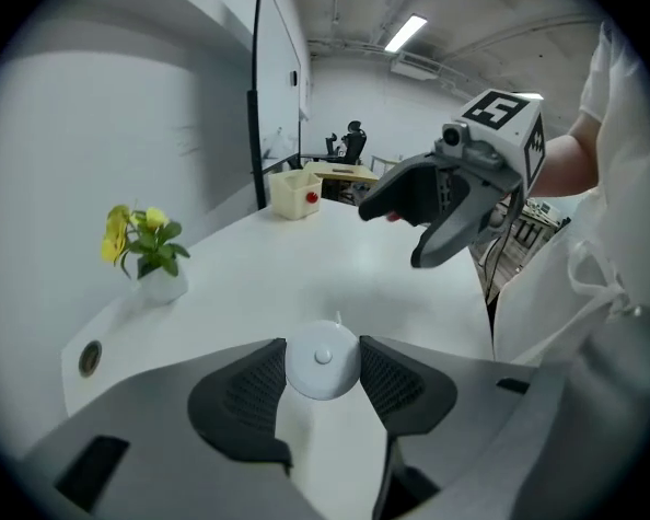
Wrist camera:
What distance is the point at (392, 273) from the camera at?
About 291 millimeters.
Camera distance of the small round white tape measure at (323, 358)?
It's 104 millimeters away.
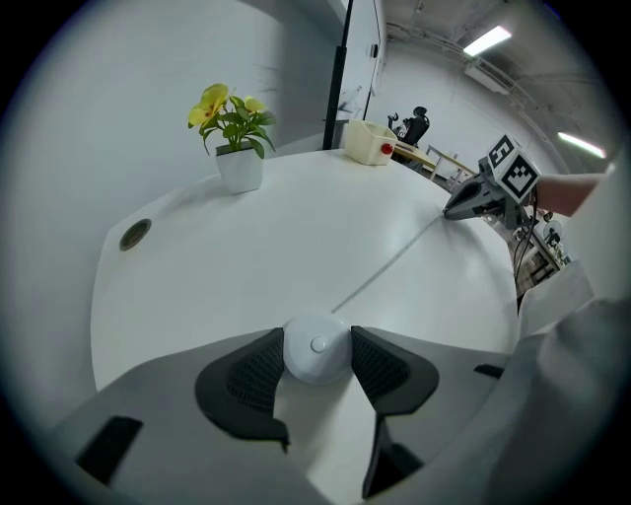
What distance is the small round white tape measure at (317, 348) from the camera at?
About 84 millimeters.
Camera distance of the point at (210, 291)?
It's 120 millimeters away.
